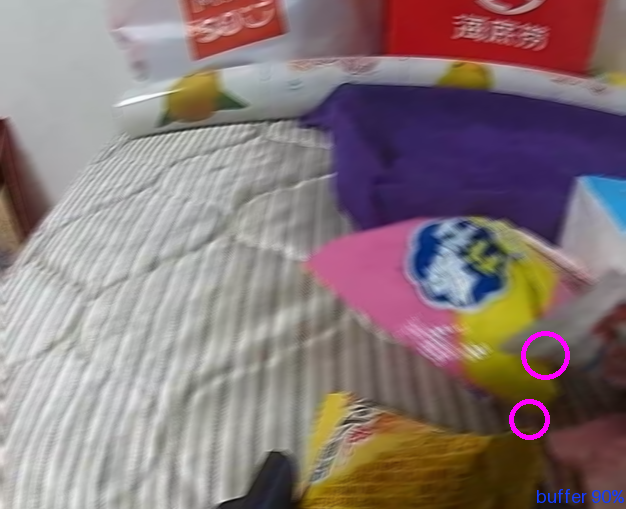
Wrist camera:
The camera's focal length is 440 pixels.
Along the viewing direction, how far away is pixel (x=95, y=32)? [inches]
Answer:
19.5 in
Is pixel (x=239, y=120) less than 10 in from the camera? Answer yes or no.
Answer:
no
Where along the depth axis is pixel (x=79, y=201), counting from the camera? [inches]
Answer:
13.1 in
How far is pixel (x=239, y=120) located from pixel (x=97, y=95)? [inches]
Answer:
11.7 in
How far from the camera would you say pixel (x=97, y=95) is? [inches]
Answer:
21.8 in
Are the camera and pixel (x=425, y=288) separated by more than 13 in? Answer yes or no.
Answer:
no
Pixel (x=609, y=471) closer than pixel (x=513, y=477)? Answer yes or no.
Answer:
no
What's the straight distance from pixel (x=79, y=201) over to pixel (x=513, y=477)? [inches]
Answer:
14.3 in
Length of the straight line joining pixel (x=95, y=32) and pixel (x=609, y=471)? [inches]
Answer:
26.4 in
